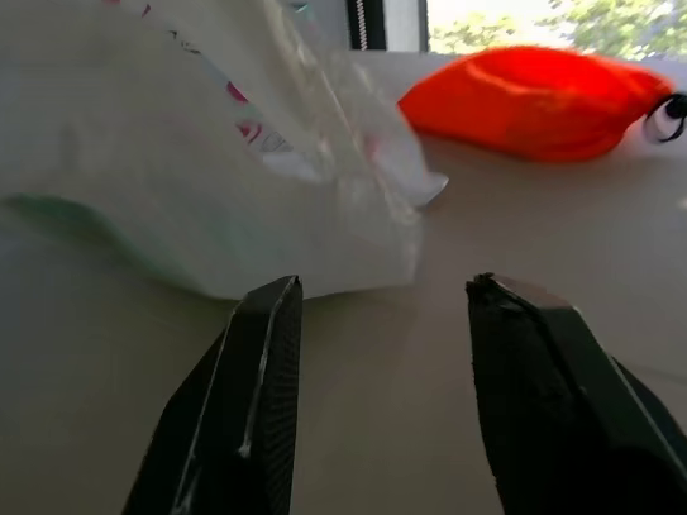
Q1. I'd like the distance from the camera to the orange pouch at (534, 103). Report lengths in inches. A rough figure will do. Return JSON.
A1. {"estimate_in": 13}

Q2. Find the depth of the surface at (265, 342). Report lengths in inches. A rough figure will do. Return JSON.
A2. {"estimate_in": 3}

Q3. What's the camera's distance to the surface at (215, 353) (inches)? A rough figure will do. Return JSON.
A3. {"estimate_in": 3}

